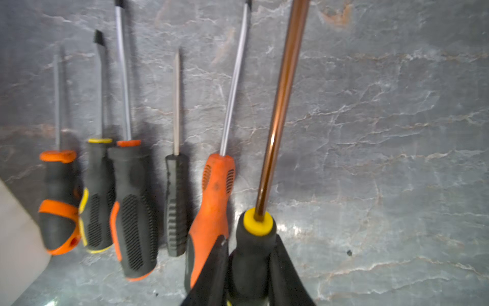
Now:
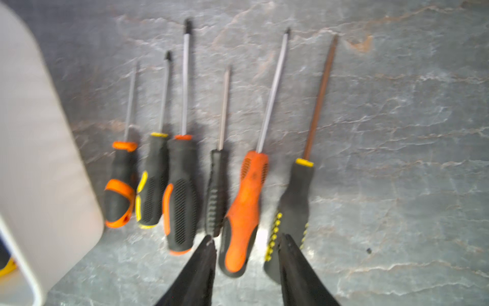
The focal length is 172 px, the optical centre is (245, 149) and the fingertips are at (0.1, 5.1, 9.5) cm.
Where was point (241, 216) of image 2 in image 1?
[204, 234]
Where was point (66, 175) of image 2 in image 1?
out of view
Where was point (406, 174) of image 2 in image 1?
[389, 170]
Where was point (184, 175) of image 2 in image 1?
[133, 189]
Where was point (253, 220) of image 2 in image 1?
[220, 236]
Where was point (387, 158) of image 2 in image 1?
[369, 154]
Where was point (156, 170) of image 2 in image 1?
[99, 185]
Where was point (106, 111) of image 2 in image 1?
[30, 113]
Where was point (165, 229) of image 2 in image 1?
[116, 255]
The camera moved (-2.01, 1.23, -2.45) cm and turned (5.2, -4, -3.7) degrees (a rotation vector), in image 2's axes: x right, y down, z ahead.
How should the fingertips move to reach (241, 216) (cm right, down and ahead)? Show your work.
In image 1: (204, 234)
Lens distortion: small
Without the rotation = (204, 234) rotated by (-5.2, 4, 3.7) degrees = (209, 250)
Shift in y = 250 - 216 = 34 px
Pixels from centre = 250 - 149 = 101 px
Depth = (focal length · move down - pixels from centre · move ahead) / shift = (172 · 1.23 - 101 · (-2.45)) / 34 = (211.56 - (-247.45)) / 34 = 459.01 / 34 = 13.5 cm
Right of the camera ≈ -0.3 cm
Down from the camera ≈ 4.9 cm
From the fingertips = (right, down, depth) - fingertips = (-0.3, 4.9, 13.5) - (0.1, 5.1, 9.5) = (-0.4, -0.2, 4.0) cm
Between the fingers? no
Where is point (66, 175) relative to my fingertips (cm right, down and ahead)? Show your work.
In image 1: out of view, so can't triangulate
Depth ≈ 16.8 cm
Right of the camera = (x - centre x) · depth / focal length = (66 - 245) · 16.8 / 172 = -17.5 cm
Down from the camera = (y - centre y) · depth / focal length = (175 - 149) · 16.8 / 172 = 2.5 cm
From the fingertips = (right, down, depth) - fingertips = (-17.5, 2.5, 16.8) - (0.1, 5.1, 9.5) = (-17.6, -2.6, 7.3) cm
Between the fingers? no
